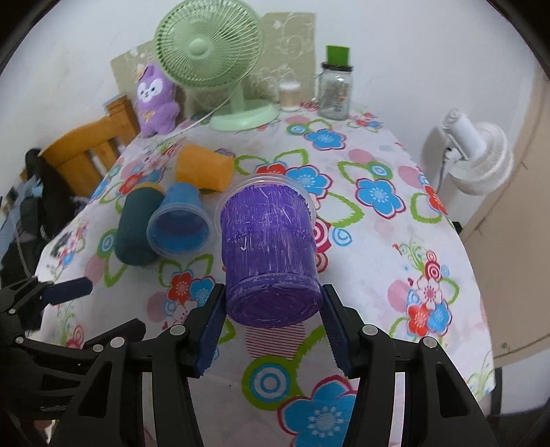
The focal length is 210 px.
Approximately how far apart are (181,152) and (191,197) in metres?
0.092

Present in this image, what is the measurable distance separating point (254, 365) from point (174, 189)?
8.72 inches

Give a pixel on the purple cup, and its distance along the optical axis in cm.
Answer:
(270, 248), 10.4 cm

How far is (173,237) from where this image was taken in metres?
0.251

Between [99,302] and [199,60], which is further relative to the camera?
[199,60]

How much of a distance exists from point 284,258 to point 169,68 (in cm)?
44.7

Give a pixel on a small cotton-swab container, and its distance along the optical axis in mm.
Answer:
(290, 96), 451 mm

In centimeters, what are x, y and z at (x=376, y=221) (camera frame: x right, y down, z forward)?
(13.7, -1.8, 25.8)

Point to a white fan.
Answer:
[474, 155]

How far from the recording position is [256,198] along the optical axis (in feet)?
0.400

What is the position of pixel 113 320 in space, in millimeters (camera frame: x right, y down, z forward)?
(-205, 110, 199)

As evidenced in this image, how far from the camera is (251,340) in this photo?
7.37 inches

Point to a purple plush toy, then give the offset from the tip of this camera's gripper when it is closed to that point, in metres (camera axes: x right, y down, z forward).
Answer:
(155, 100), offset (-0.309, -0.388, 0.275)

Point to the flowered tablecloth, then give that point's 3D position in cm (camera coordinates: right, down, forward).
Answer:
(378, 241), at (13.1, 0.8, 24.0)

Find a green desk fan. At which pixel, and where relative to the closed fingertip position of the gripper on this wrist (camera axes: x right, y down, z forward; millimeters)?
[220,69], offset (-97, -336, 158)

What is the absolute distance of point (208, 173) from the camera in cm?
27.6

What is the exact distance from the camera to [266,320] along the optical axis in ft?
0.378

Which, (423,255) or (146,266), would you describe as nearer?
(423,255)

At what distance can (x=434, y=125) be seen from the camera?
527 millimetres

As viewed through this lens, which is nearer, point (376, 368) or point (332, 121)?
point (376, 368)

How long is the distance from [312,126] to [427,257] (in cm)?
35.5

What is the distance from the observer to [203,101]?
1.683 feet

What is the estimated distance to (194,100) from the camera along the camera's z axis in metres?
0.505
